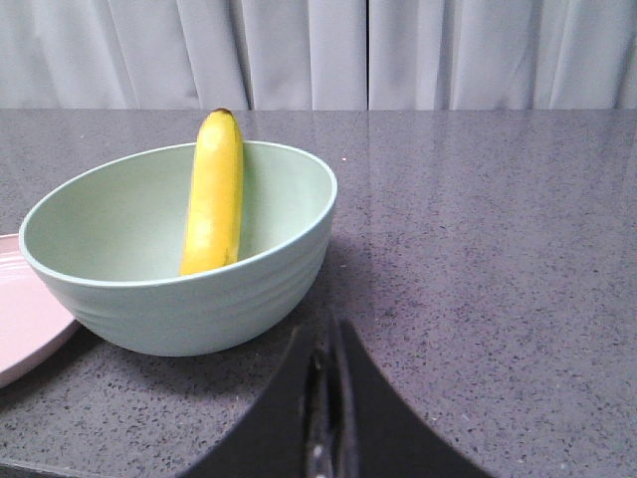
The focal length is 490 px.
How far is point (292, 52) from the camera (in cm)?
76.7
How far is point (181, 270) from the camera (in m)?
0.338
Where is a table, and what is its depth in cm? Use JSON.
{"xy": [498, 220], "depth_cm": 46.1}
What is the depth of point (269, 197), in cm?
40.9
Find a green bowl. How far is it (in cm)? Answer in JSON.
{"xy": [180, 300], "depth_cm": 24.9}
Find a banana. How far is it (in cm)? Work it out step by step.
Pixel: (214, 194)
Opposite edges: (191, 190), (242, 197)
Size in the image = sqrt((242 - 191)**2 + (197 - 190)**2) = 51 px
Actual size ~ 3.7 cm
Depth = focal length * actual size / size in the image = 490 * 3.7 / 51 = 35.5 cm
